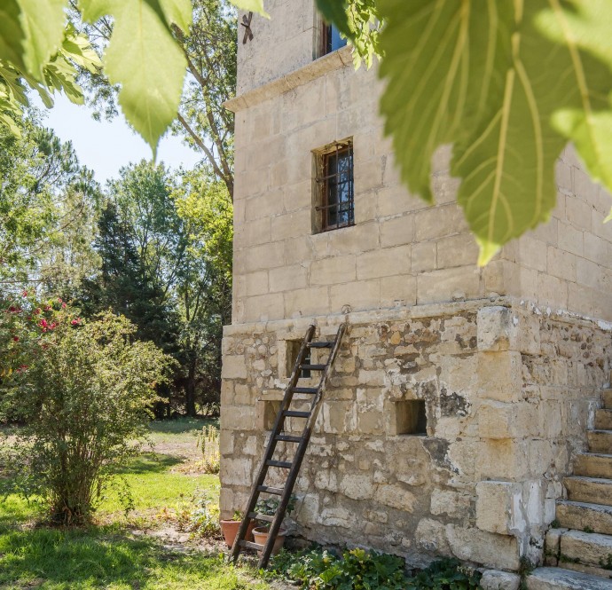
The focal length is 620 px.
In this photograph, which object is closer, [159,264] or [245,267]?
[245,267]

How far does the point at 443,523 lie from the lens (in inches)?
185

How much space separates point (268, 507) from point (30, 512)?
3.25 metres

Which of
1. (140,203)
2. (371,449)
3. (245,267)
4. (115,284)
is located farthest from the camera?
(140,203)

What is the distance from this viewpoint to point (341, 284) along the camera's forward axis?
5.68 metres

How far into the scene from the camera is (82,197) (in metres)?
20.9

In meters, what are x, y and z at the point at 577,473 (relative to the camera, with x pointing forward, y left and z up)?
(5.11, -2.24, -1.47)

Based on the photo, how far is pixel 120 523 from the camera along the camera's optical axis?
6.89 metres

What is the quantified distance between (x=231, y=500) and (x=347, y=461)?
1.66 metres

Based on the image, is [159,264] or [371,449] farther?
[159,264]

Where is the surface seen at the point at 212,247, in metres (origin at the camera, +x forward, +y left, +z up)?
(14.03, 2.12, 1.07)

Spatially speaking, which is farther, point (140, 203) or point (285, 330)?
point (140, 203)

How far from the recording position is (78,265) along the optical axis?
22.1 meters

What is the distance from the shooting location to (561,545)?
4.57 meters

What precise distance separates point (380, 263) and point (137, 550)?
137 inches

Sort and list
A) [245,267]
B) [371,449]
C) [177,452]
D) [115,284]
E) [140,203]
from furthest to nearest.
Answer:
1. [140,203]
2. [115,284]
3. [177,452]
4. [245,267]
5. [371,449]

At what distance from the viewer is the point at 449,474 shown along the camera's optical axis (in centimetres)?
469

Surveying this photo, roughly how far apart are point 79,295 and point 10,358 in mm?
17035

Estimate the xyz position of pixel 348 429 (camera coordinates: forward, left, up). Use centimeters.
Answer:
(545, -37, -119)

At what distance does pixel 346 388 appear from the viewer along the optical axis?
18.1ft

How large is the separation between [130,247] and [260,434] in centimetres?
1988

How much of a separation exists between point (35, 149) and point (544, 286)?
58.7ft

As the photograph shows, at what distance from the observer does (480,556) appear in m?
4.45
